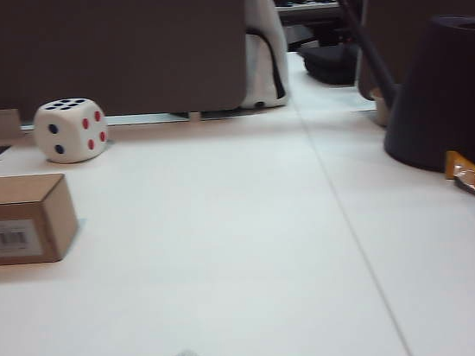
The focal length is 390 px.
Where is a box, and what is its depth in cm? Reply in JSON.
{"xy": [0, 220], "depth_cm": 36.6}
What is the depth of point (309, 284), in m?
0.336
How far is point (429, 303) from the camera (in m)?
0.309
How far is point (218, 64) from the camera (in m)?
0.701
